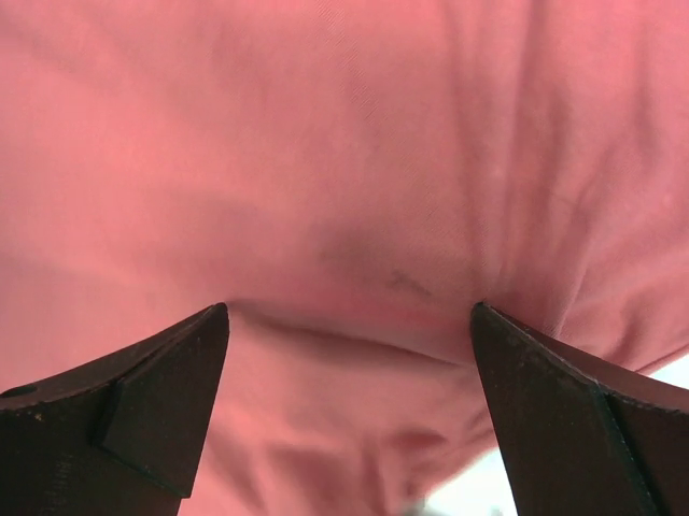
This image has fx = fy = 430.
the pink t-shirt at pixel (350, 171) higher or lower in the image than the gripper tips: higher
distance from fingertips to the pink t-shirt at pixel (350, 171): 50 millimetres
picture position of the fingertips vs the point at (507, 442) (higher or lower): higher
